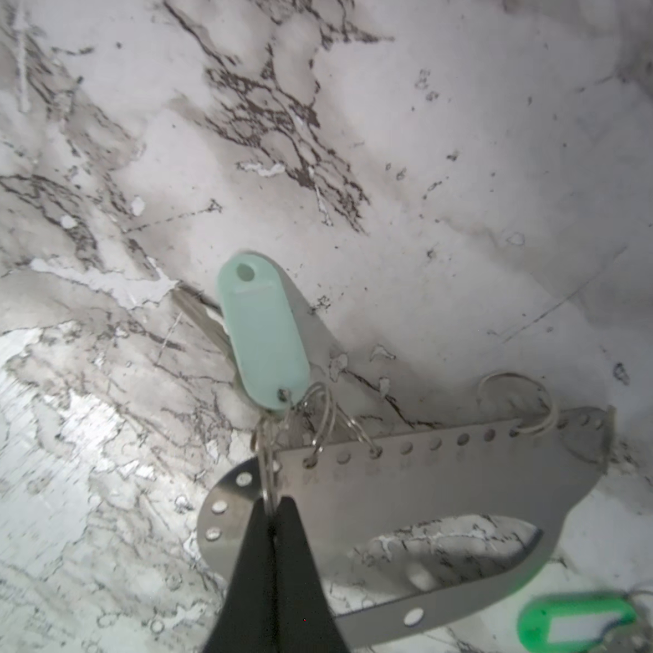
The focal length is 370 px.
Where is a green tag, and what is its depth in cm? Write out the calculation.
Pixel: (258, 316)
Edge pixels: (238, 254), (286, 408)
Apparent size = √((286 − 238)² + (408 − 254)²) = 161 px
True size ≈ 5.1 cm
Depth = focal length × true size / apparent size = 370 × 5.1 / 161 = 11.7 cm
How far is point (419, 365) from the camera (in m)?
0.135
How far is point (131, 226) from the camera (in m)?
0.125
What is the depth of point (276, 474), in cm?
13.2
